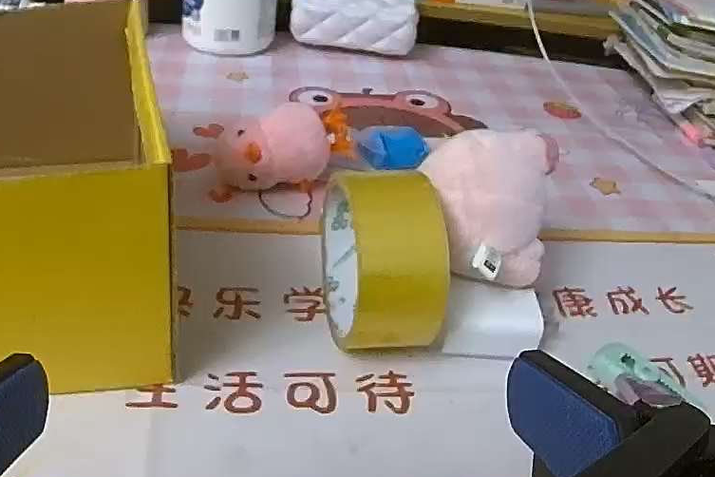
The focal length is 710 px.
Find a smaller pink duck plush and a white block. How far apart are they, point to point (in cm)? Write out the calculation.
Smaller pink duck plush: pixel (278, 150), depth ≈ 45.2 cm
White block: pixel (497, 321), depth ≈ 34.1 cm
Gap across the image ≈ 14.3 cm
Depth gap = 45.2 - 34.1 = 11.1 cm
Straight-line distance = sqrt(gap across the image^2 + depth gap^2) = sqrt(14.3^2 + 11.1^2) = 18.1 cm
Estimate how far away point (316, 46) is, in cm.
71.4
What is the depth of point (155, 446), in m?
0.291
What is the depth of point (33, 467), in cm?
27.2
